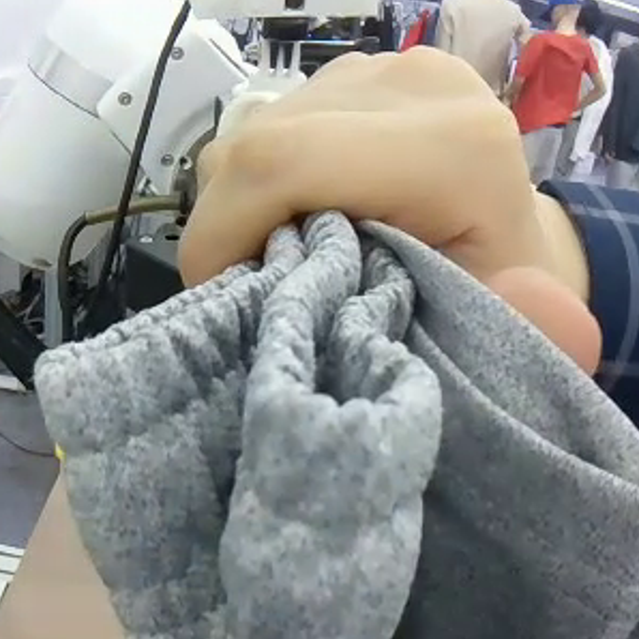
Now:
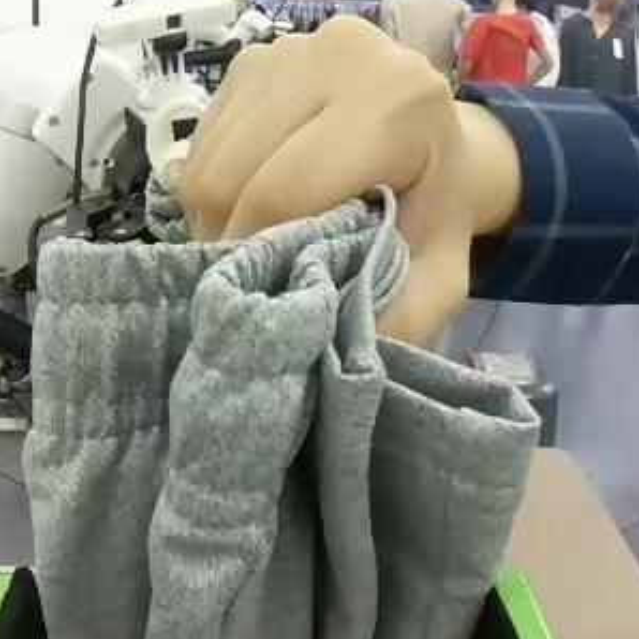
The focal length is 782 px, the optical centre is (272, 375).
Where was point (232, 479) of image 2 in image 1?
moved
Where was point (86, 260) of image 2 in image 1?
moved
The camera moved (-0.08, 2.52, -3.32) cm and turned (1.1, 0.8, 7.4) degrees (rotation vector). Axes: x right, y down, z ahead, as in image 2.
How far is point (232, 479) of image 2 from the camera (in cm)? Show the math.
Same point in image 1: it moved, so can't triangulate
Depth ≈ 11.8 cm
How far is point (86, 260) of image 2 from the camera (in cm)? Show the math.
Same point in image 1: it moved, so can't triangulate
Depth ≈ 12.9 cm
